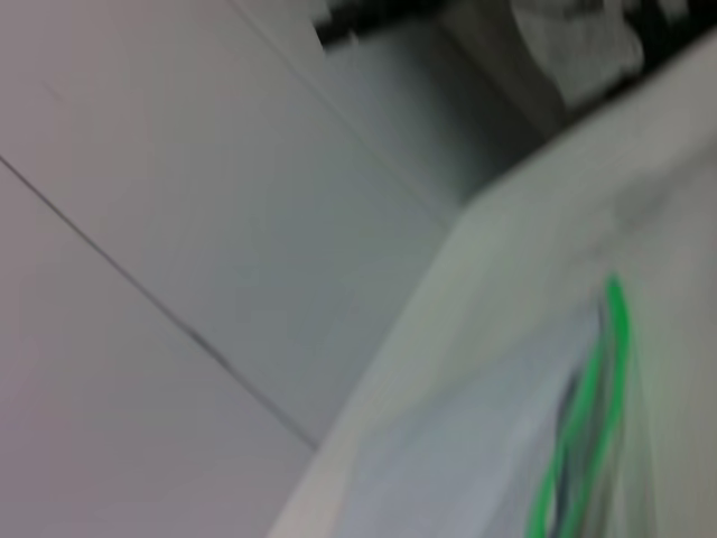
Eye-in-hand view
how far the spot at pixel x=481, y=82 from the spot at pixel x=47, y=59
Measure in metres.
0.700

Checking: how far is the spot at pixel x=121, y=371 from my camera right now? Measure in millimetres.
547

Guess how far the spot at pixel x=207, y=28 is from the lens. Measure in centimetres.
77.5

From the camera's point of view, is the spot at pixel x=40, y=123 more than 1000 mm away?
no

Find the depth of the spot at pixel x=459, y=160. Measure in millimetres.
984

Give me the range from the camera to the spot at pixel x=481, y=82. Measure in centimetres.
111.7

